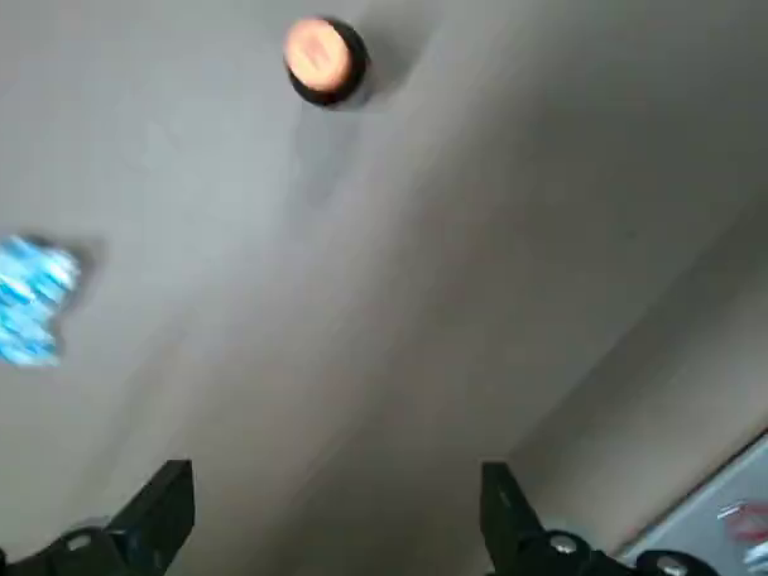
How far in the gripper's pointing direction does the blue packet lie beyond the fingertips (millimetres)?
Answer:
approx. 228 mm
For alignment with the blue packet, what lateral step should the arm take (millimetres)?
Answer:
left: 270 mm
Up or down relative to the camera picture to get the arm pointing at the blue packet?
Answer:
up
